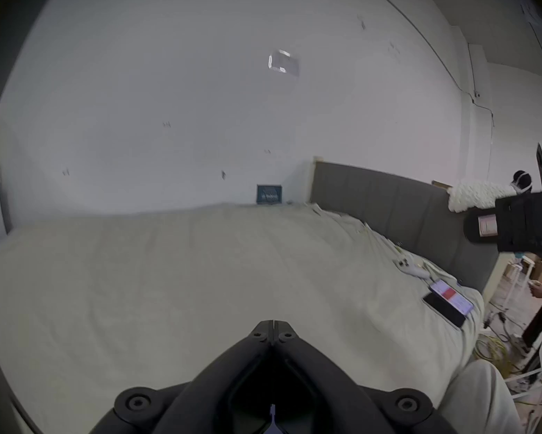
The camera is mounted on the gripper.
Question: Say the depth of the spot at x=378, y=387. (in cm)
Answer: 20.6 centimeters

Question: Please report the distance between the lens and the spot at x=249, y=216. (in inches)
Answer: 36.7 inches

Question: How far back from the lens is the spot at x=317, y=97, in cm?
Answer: 122.6 centimeters

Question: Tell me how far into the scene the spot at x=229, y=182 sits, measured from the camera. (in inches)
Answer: 46.0 inches

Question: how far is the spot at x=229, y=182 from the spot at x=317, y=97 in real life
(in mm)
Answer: 869 millimeters

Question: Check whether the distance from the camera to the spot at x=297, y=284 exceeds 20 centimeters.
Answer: yes

